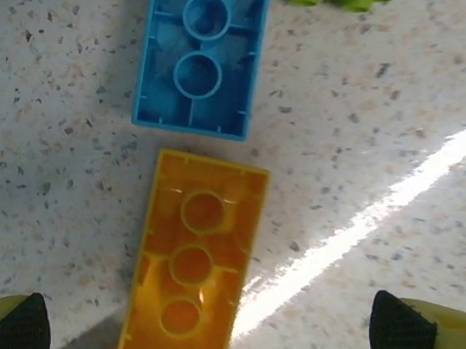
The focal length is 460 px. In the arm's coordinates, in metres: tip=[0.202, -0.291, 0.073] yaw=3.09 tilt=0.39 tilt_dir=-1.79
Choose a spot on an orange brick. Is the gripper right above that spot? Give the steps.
Orange brick: at (193, 262)
Spot straight below the gripper: (202, 259)
Gap right in the image ≈ -0.003 m
Gap up in the image ≈ 0.000 m
Image right, in the arm's axes = (cos(yaw), sin(yaw)) = (cos(3.09), sin(3.09)) = (-0.999, 0.052)
Image up, in the arm's axes = (-sin(yaw), cos(yaw)) = (-0.052, -0.999)
Move = gap right × image right + gap up × image up = -0.003 × (-0.999, 0.052) + 0.000 × (-0.052, -0.999) = (0.003, 0.000) m
Target = tip + move = (0.202, -0.291) + (0.003, 0.000) = (0.205, -0.291) m
Distance to move = √(0.003² + 0.000²) = 0.003 m
Lined up (within 0.02 m)? 0.003 < 0.02, so yes
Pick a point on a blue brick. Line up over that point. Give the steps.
Blue brick: at (207, 11)
Spot straight below the gripper: (202, 259)
Gap right in the image ≈ 0.001 m
Gap up in the image ≈ 0.070 m
Image right, in the arm's axes = (cos(yaw), sin(yaw)) = (cos(3.09), sin(3.09)) = (-0.999, 0.052)
Image up, in the arm's axes = (-sin(yaw), cos(yaw)) = (-0.052, -0.999)
Move = gap right × image right + gap up × image up = 0.001 × (-0.999, 0.052) + 0.070 × (-0.052, -0.999) = (-0.005, -0.070) m
Target = tip + move = (0.202, -0.291) + (-0.005, -0.070) = (0.197, -0.361) m
Distance to move = √((-0.005)² + (-0.070)²) = 0.070 m
Lined up before the move (within 0.02 m)? 0.070 ≥ 0.02, so no
